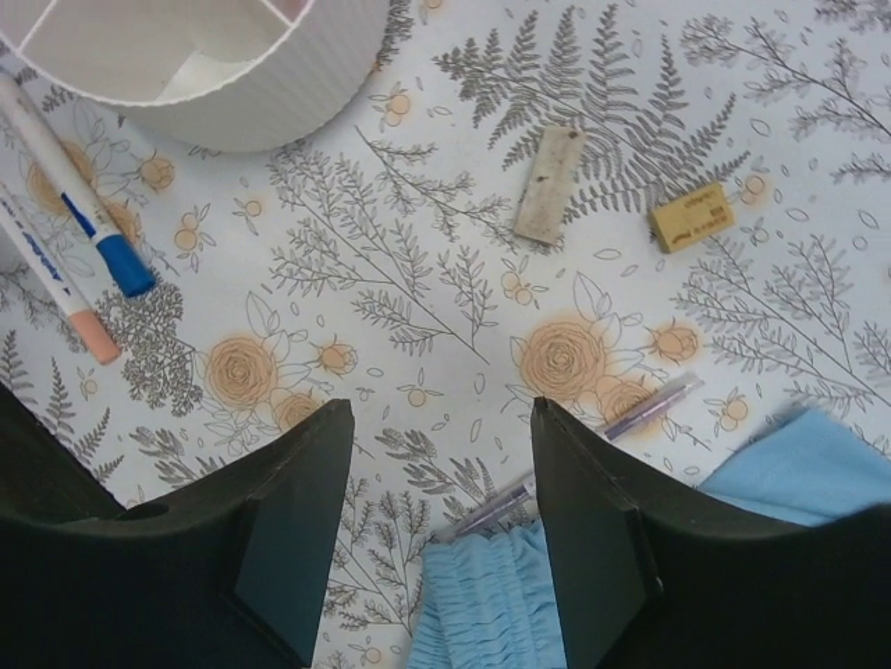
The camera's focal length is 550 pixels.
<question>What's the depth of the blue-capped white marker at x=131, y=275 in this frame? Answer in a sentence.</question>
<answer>The blue-capped white marker at x=131, y=275 is at a depth of 11.2 inches.</answer>
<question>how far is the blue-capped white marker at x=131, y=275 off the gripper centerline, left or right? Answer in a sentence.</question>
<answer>The left-right offset of the blue-capped white marker at x=131, y=275 with respect to the end effector is 6.5 inches to the left.</answer>
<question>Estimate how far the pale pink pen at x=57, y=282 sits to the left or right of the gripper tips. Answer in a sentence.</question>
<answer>The sideways correction needed to align the end effector with the pale pink pen at x=57, y=282 is 8.3 inches to the left.</answer>
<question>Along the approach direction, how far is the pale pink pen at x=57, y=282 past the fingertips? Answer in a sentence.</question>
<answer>The fingertips would draw even with the pale pink pen at x=57, y=282 after a forward move of 5.2 inches.</answer>
